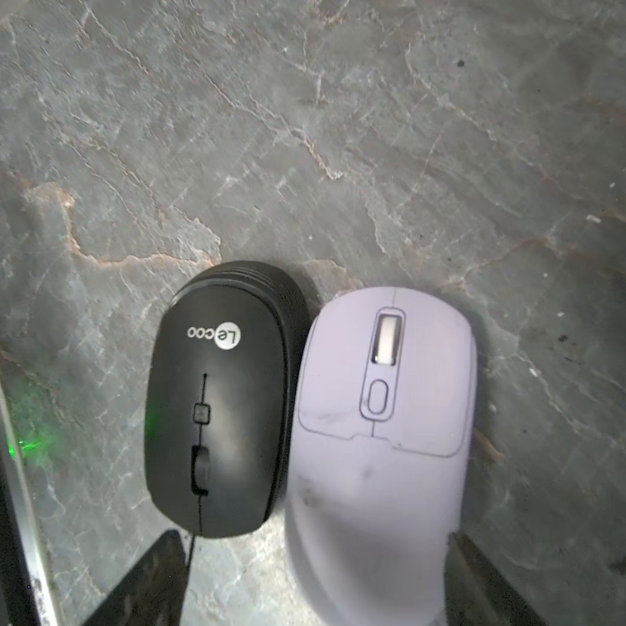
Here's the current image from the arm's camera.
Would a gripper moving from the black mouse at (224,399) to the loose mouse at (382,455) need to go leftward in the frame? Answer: no
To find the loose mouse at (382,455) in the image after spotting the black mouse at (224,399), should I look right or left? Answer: right
